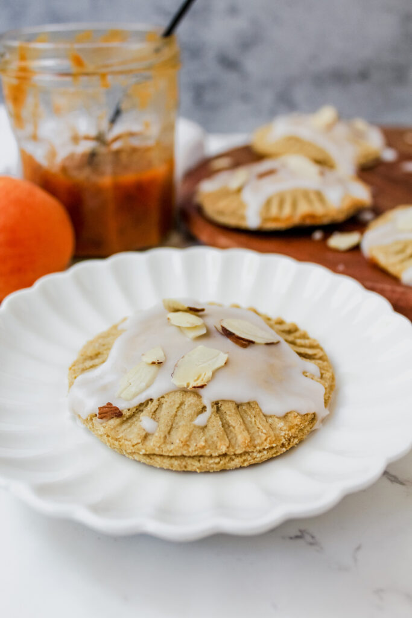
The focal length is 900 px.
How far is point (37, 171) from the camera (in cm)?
44.6
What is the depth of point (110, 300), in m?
0.381
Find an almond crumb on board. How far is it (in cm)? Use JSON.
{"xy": [344, 240], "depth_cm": 43.7}
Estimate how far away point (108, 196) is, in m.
0.441
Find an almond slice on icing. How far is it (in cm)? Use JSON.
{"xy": [245, 332], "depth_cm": 31.9}
